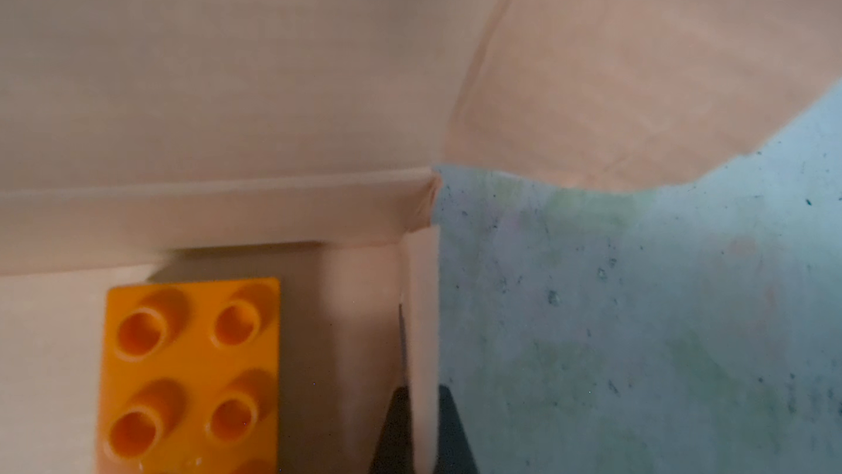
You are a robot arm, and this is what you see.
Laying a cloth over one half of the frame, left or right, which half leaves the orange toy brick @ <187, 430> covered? left
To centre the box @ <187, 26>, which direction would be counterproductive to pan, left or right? right
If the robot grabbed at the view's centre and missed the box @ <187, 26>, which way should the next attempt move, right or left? left
